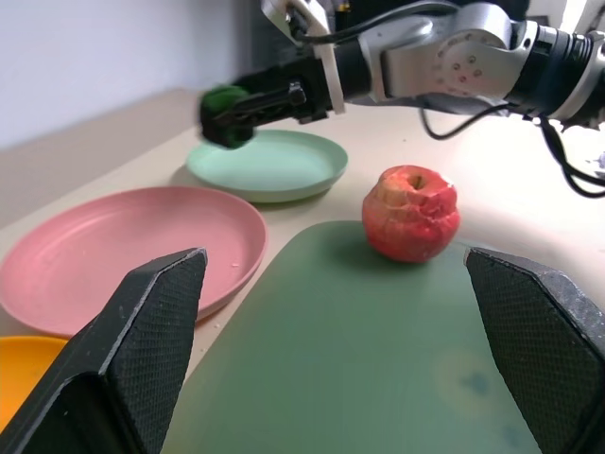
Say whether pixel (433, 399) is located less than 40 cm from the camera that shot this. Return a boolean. True
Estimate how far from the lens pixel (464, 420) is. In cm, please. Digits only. 19.7
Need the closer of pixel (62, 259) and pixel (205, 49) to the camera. pixel (62, 259)
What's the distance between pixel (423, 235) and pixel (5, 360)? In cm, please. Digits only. 27.4
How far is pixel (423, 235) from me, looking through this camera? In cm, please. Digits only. 27.4
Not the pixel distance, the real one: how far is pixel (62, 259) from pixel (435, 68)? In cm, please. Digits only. 33.5
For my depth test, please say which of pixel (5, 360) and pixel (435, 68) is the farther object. pixel (435, 68)
